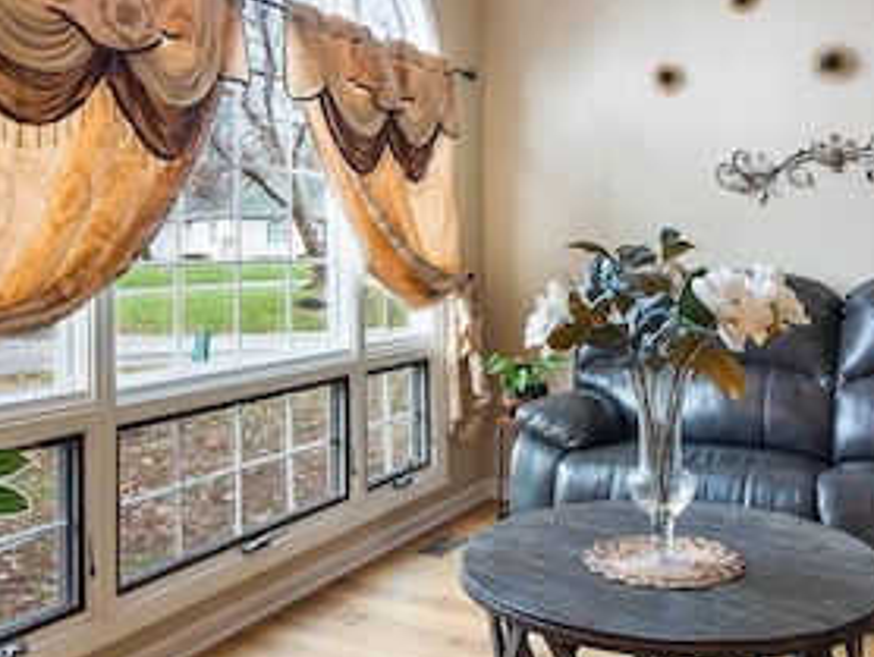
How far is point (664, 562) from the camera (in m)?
2.17
